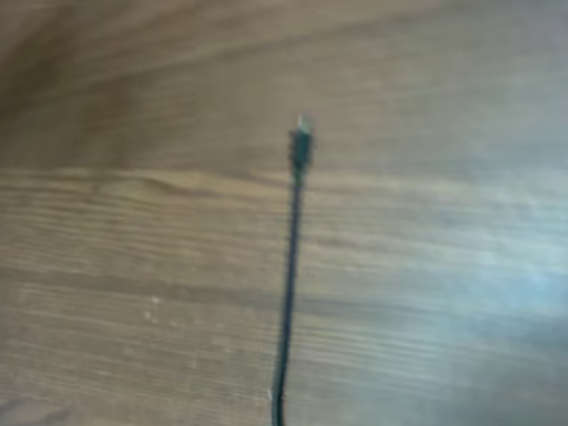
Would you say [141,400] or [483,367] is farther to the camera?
[141,400]

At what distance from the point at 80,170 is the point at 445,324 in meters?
0.268

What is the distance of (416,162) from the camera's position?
343 mm

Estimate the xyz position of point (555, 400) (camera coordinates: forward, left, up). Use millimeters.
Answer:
(296, -136, -93)

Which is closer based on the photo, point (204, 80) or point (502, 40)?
point (502, 40)

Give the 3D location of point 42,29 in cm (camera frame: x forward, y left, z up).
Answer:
(47.0, 17.7, 13.4)

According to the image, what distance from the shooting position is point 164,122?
0.414 m

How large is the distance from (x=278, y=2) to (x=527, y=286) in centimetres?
22.8

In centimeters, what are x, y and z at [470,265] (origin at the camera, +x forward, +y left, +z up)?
(32.3, -9.9, -2.8)

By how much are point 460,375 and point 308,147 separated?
0.512 ft

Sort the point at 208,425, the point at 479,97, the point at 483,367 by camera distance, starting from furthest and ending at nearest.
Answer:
the point at 208,425
the point at 479,97
the point at 483,367

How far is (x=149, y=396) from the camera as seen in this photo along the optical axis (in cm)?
38.8

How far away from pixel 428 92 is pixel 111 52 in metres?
0.226

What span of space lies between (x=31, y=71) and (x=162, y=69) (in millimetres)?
115

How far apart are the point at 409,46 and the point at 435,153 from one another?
65mm

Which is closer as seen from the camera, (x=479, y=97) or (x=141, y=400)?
(x=479, y=97)

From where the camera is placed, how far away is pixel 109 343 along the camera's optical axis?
1.330 ft

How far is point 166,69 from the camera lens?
42.0 cm

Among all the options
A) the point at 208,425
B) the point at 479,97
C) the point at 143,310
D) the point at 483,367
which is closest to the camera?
the point at 483,367

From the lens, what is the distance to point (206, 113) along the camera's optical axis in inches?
15.83

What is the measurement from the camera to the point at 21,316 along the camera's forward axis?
1.436 ft

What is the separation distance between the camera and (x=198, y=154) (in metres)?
0.400

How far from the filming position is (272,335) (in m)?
0.361
